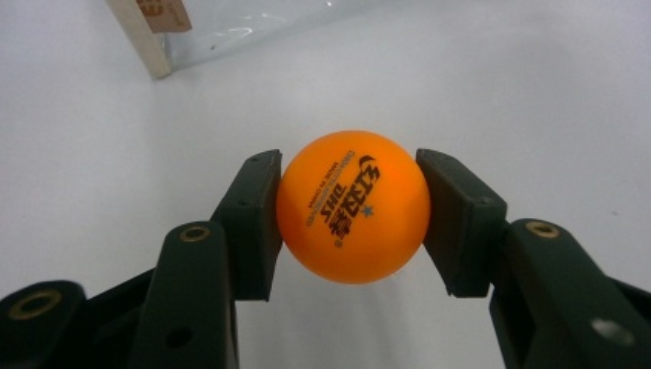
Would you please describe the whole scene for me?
A dark two-fingered gripper is holding an orange ball with printed lettering and a small star above a plain, pale surface. Near the top left there is clear plastic, along with a light-coloured strip and a brownish piece with printing on it.
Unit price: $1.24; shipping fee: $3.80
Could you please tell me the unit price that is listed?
$1.24
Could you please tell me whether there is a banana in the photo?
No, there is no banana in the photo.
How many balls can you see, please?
Just one.
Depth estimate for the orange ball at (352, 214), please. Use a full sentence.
The distance between the lens and the orange ball at (352, 214) is 8.4 cm.
